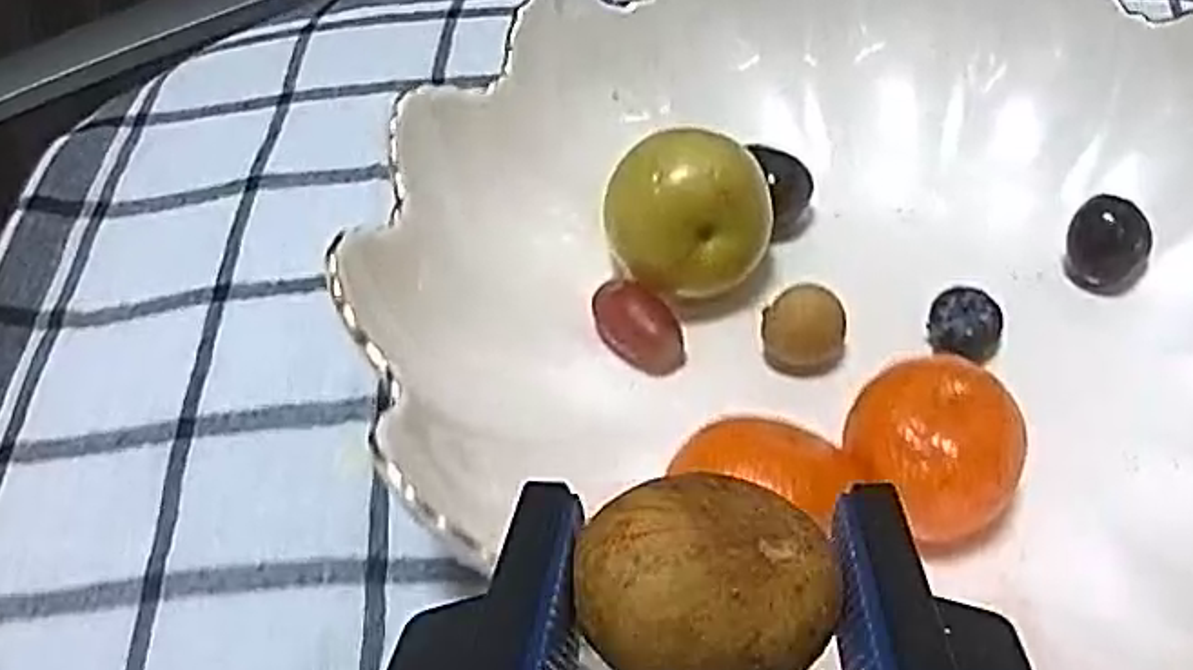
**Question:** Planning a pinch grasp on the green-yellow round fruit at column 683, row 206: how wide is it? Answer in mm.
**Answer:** Approximately 46 millimeters.

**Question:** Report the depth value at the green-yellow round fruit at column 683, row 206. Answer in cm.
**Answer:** Roughly 30 centimeters.

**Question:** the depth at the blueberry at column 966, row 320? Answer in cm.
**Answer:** 30 centimeters from the camera.

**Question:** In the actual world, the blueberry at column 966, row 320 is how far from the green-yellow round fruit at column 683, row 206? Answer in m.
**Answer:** About 0.08 meters.

